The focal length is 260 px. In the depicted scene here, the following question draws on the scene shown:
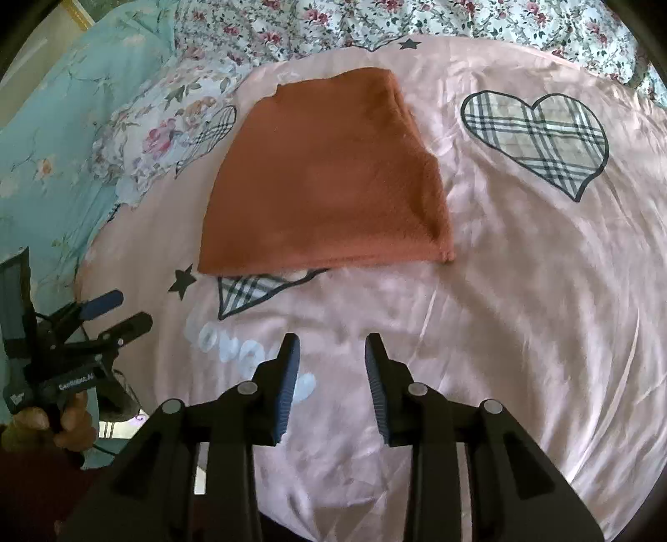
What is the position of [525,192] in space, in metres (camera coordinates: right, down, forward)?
(0.180, -0.077, 0.182)

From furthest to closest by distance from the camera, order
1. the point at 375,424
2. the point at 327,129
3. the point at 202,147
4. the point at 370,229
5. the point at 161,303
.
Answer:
the point at 202,147
the point at 161,303
the point at 327,129
the point at 370,229
the point at 375,424

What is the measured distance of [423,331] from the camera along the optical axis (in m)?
0.175

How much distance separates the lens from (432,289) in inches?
7.39

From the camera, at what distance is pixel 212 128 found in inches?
18.01

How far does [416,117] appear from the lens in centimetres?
26.9

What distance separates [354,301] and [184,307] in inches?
7.79

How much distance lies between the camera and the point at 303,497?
14.4 cm

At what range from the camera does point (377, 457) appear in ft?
0.473

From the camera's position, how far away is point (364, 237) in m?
0.192

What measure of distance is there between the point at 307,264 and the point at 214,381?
13.9 centimetres

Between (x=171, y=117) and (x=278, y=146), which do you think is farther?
(x=171, y=117)

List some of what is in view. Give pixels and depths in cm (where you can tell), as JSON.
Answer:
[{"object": "turquoise sheet", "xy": [50, 138]}, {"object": "cloth", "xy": [329, 179], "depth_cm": 21.7}]

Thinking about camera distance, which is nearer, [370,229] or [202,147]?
[370,229]

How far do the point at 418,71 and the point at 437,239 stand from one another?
0.313 metres

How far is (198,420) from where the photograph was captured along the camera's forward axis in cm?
6.6

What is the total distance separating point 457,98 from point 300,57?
1.292 ft

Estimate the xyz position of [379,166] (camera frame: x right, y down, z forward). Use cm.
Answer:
(4.0, -9.1, 20.2)
